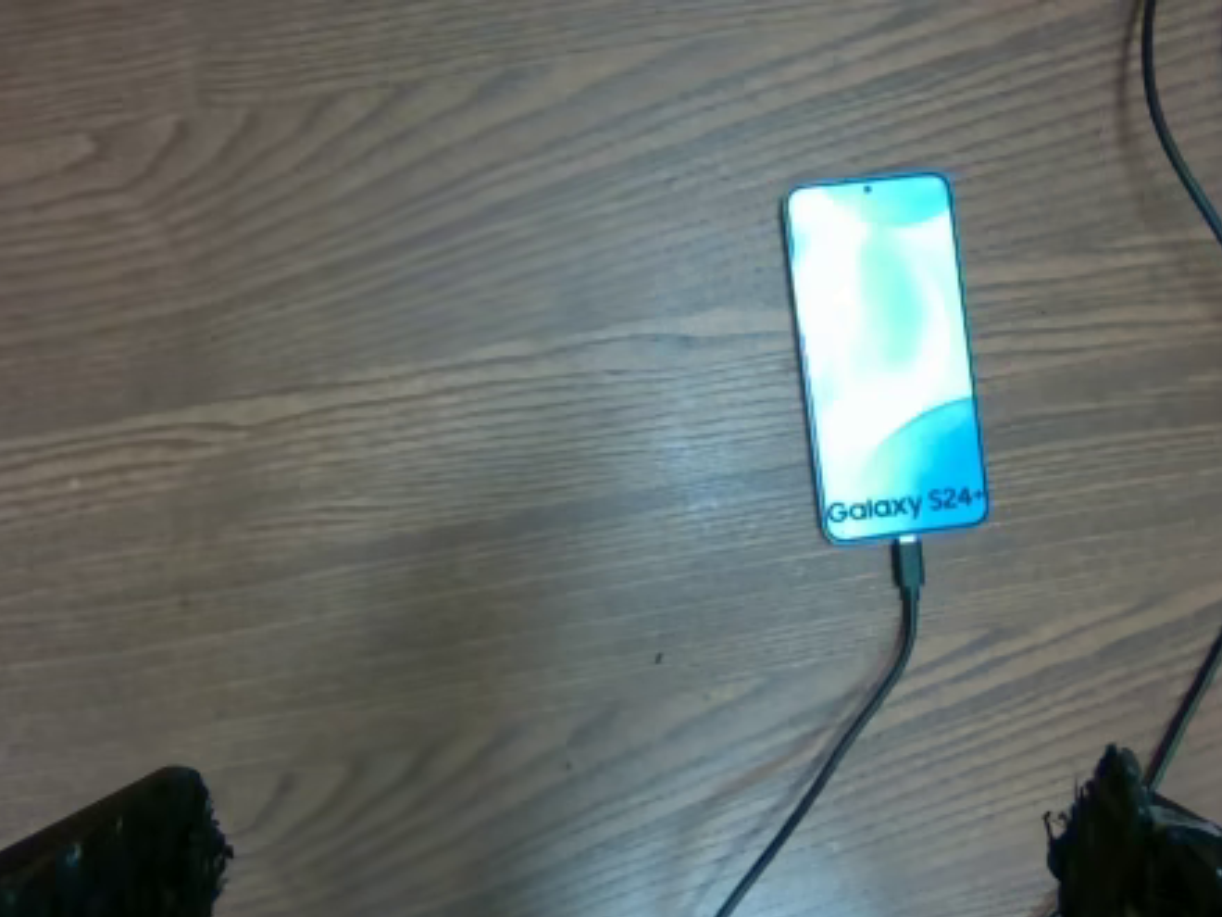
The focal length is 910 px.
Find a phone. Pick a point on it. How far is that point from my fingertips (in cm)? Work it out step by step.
Where the fingertips would meet: at (648, 821), depth ≈ 9.5 cm
Phone: at (867, 223), depth ≈ 39.6 cm
Ahead = object depth - fingertip depth = 39.6 - 9.5 = 30.1 cm
Right of the fingertips ≈ 9.3 cm
Down from the fingertips ≈ -15.6 cm
Total distance = √(ahead² + right² + down²) = √(30.1² + 9.3² + (-15.6)²) = 35.2 cm
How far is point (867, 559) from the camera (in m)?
0.405
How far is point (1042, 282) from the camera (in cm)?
41.0
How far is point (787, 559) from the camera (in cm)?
40.2
